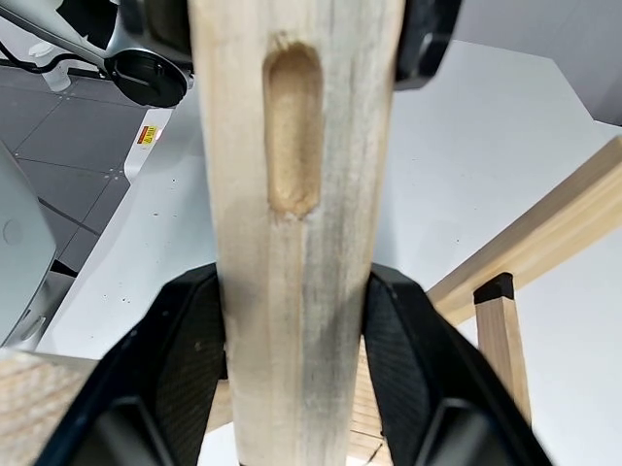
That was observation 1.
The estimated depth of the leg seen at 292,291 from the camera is 76 mm.
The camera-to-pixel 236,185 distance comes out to 68 mm.
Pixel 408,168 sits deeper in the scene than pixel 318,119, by 395 mm.
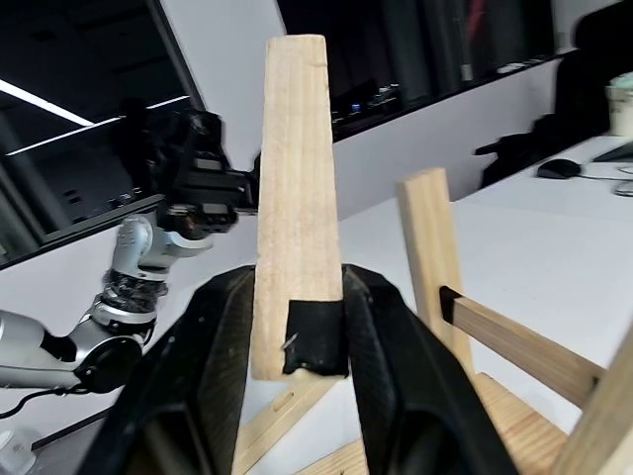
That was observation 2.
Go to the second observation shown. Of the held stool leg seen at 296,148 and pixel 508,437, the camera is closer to the held stool leg seen at 296,148.
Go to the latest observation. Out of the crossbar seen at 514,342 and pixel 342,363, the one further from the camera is the crossbar seen at 514,342.
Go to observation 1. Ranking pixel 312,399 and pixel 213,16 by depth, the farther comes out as pixel 312,399.
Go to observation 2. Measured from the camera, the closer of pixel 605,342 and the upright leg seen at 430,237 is the upright leg seen at 430,237.
